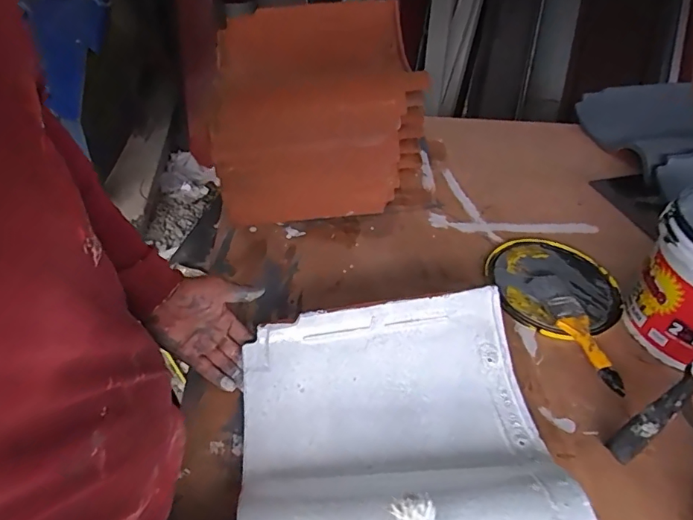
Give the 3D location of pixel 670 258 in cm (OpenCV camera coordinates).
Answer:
(39.4, -0.2, 59.1)

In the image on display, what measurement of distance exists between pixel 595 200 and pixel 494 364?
48.2 cm

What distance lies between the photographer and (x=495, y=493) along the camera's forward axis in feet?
1.52

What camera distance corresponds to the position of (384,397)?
558mm

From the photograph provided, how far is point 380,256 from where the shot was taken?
768mm

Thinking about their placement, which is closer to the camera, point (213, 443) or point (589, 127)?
point (213, 443)

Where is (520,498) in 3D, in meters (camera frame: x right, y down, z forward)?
(0.164, 0.224, 0.457)

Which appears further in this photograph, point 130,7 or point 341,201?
point 130,7

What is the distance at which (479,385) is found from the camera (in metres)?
0.57

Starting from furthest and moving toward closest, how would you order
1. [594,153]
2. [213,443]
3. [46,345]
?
[594,153], [213,443], [46,345]

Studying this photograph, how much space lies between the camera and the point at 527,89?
196.5 cm

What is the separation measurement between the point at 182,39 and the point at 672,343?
7.017 feet

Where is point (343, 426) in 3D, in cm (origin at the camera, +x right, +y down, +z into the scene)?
(-0.4, 18.5, 53.8)

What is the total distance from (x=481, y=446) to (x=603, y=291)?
1.148 feet

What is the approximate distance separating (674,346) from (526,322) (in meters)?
0.18

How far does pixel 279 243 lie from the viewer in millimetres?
774

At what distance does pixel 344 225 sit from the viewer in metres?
0.81

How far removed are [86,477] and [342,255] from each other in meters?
0.49

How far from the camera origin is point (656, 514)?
506mm

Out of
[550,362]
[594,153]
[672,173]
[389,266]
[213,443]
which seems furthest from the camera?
[594,153]

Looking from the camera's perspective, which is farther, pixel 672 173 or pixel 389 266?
pixel 672 173

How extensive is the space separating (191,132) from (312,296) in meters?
1.75

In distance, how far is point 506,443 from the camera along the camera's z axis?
1.729 ft
